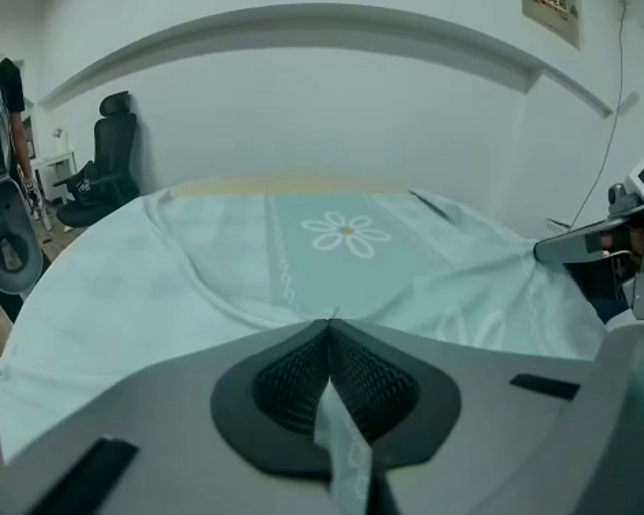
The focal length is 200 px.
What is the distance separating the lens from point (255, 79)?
803 millimetres

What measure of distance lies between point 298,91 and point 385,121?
47.0 cm

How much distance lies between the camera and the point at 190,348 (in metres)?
0.163

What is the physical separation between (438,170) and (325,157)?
0.619 meters

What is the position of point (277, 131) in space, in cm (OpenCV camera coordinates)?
(-24.0, -66.7, 95.5)

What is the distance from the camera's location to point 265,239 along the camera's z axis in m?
0.311

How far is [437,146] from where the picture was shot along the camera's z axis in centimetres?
88.0

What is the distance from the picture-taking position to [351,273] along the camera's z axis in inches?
10.51

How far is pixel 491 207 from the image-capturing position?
100.5 centimetres

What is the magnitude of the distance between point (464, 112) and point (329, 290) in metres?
1.154

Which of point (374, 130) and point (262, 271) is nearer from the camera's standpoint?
point (262, 271)

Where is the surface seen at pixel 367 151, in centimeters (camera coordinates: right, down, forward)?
(23.9, -54.0, 95.6)

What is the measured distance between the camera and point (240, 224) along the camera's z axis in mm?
342

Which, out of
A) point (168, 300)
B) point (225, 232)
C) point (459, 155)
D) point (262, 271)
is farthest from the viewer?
point (459, 155)

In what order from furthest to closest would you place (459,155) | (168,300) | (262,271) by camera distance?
(459,155) > (262,271) > (168,300)

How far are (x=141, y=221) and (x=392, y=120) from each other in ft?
3.505

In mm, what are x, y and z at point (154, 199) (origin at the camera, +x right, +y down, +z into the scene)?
(-393, -123, 392)

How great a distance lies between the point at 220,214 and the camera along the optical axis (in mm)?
362

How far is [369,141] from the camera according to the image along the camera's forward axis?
0.923 m

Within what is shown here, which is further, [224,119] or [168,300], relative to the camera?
[224,119]

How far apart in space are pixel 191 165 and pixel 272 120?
0.646m

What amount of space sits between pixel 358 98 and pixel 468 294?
39.25 inches

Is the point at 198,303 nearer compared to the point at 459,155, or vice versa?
the point at 198,303
